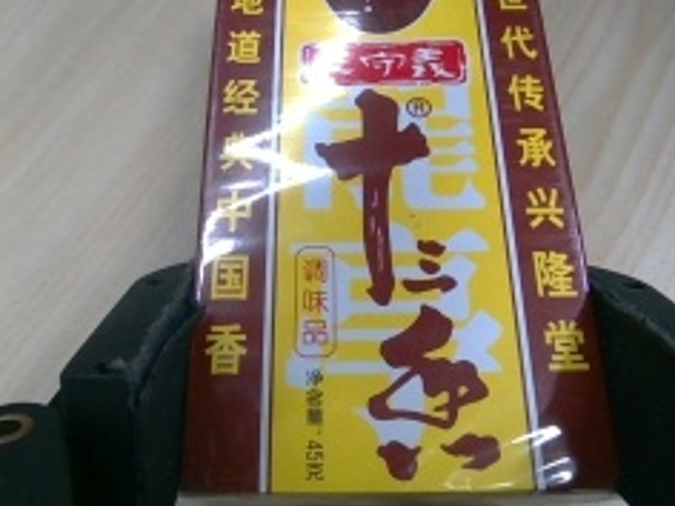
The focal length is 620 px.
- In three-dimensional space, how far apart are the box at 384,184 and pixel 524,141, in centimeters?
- 2.1 cm
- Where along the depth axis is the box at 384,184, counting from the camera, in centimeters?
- 8.7 cm
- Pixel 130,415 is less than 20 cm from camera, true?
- Yes
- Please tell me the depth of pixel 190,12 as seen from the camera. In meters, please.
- 0.169 m
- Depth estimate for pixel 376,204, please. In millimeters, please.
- 85 mm
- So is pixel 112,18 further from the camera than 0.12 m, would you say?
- Yes
